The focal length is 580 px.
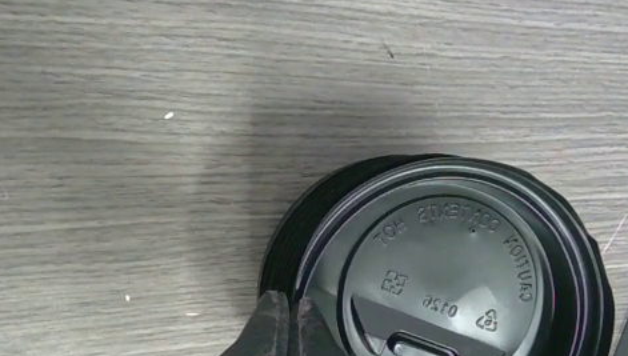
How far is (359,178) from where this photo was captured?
159 millimetres

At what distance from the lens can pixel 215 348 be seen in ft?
0.62

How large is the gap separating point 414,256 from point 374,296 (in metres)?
0.01

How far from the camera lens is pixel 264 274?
0.566ft

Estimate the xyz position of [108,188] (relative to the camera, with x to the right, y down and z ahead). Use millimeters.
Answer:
(-60, 3, 167)

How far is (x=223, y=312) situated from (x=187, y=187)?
0.04m

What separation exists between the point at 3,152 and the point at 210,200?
5.9cm

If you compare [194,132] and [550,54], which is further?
[550,54]

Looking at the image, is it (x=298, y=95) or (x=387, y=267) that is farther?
(x=298, y=95)

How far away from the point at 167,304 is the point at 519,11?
0.506 ft

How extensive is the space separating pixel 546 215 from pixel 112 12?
0.426 feet

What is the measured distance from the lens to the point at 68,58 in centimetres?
15.6

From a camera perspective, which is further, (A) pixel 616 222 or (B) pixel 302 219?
(A) pixel 616 222

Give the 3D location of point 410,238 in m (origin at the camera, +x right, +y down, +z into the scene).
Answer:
(0.026, 0.016, 0.156)

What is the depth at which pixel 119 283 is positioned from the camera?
0.17 m

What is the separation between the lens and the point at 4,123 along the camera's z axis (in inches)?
6.04

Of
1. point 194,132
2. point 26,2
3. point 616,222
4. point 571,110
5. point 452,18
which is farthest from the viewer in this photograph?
point 616,222

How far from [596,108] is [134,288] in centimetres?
18.4

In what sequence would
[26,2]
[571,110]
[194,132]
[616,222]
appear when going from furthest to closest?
[616,222] → [571,110] → [194,132] → [26,2]

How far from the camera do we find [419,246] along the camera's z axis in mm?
157

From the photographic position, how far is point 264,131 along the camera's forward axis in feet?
0.59

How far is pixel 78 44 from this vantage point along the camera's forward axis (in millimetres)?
157

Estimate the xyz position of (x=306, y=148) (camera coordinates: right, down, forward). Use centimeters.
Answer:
(-0.3, -0.9, 18.7)
